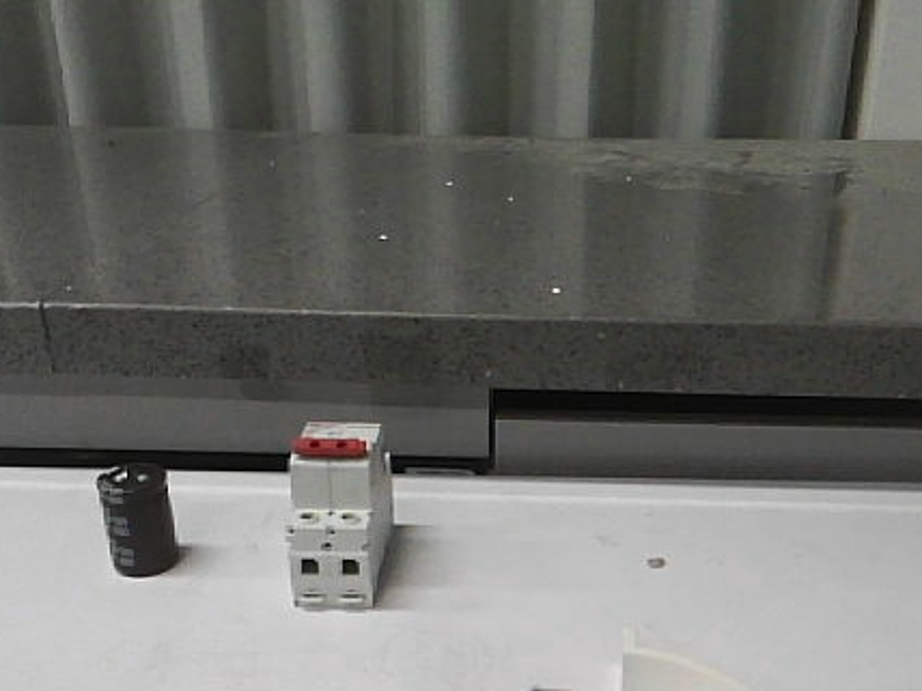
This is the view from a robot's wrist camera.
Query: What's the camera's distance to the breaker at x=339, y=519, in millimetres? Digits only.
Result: 456
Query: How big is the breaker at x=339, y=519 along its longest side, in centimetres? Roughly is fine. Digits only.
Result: 8
